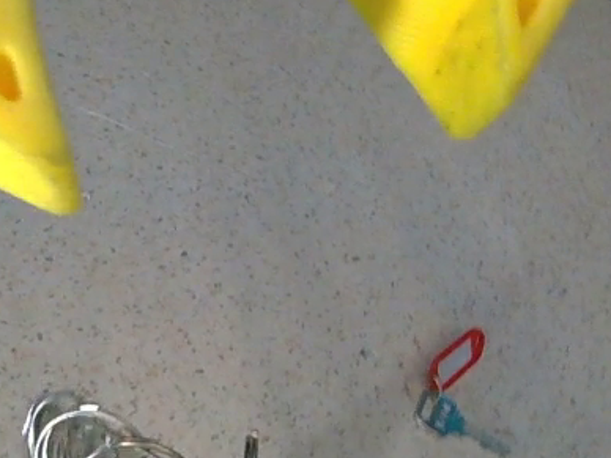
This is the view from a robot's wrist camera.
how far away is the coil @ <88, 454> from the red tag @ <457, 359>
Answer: 20.8 cm
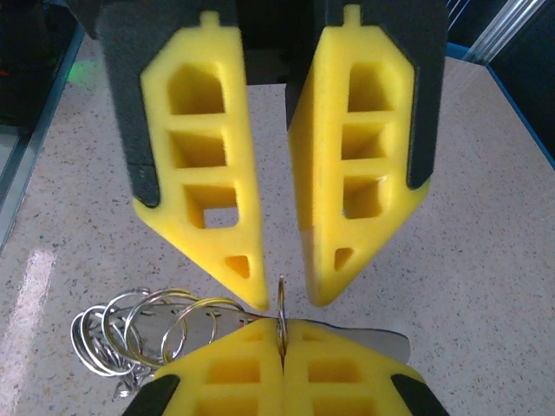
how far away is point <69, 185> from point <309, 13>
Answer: 28.7 cm
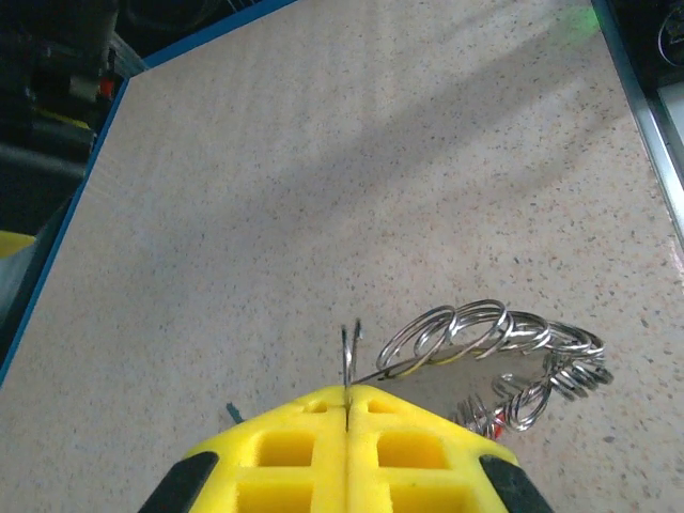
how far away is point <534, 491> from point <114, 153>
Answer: 74.2 cm
